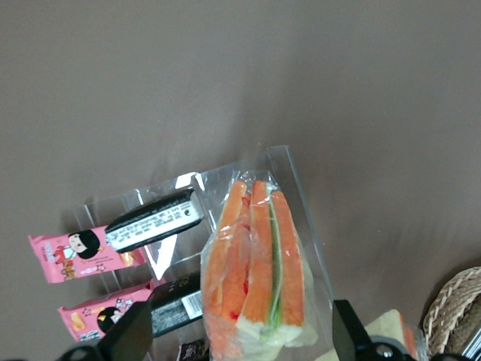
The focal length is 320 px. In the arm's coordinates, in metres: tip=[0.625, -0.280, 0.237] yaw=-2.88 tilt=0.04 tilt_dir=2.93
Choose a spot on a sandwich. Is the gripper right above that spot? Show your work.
Sandwich: at (257, 270)
Spot straight below the gripper: (244, 303)
Offset right in the image ≈ 0.007 m
Offset up in the image ≈ 0.014 m
Image right, in the arm's axes = (cos(yaw), sin(yaw)) = (cos(-2.88), sin(-2.88)) = (-0.966, -0.259)
Image up, in the arm's axes = (-sin(yaw), cos(yaw)) = (0.259, -0.966)
Move = offset right · image right + offset up · image up = 0.007 · (-0.966, -0.259) + 0.014 · (0.259, -0.966) = (-0.003, -0.015) m
Goal = tip + move = (0.625, -0.280) + (-0.003, -0.015) = (0.622, -0.295) m
Length of the move = √((-0.003)² + (-0.015)²) = 0.015 m
Lined up (within 0.02 m)? 0.015 < 0.02, so yes
